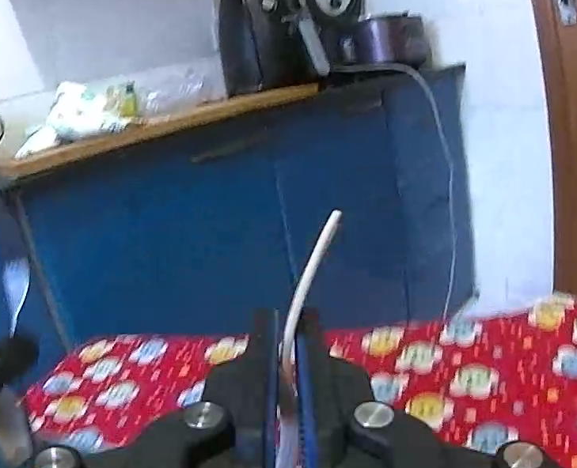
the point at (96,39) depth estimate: 112 cm
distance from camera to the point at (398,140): 118 cm
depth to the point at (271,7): 109 cm
